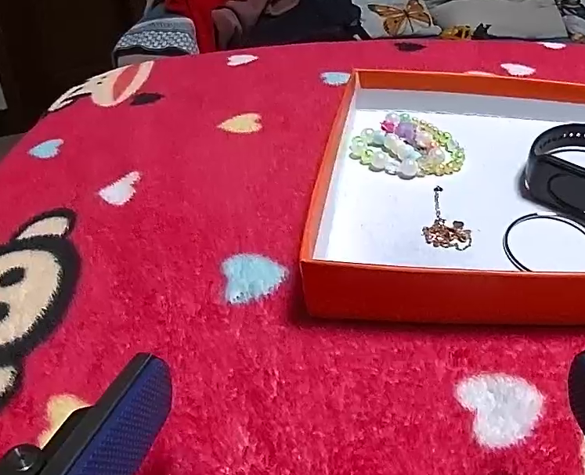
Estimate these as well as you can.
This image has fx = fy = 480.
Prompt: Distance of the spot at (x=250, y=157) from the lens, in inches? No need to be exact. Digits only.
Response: 12

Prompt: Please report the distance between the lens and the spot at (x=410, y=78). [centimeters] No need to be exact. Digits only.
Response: 30

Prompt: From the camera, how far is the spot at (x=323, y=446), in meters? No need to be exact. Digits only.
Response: 0.15

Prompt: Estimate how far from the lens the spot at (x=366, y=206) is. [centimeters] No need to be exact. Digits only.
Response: 24

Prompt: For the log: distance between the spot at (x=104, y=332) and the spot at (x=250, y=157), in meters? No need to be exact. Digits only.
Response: 0.15

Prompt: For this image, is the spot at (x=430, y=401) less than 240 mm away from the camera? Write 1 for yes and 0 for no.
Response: 1

